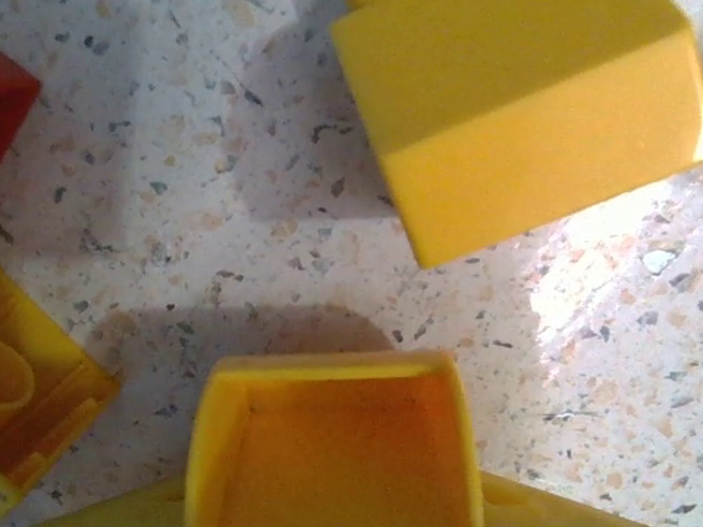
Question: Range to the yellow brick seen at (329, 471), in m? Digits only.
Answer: 0.075

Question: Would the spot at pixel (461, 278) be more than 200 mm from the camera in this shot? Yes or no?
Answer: no

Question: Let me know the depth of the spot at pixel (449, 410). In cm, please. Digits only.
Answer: 7.1

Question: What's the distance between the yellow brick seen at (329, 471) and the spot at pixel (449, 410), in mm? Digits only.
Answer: 18

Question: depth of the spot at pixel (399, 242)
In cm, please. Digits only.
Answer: 9.2

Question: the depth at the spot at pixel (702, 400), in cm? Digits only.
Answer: 9.6

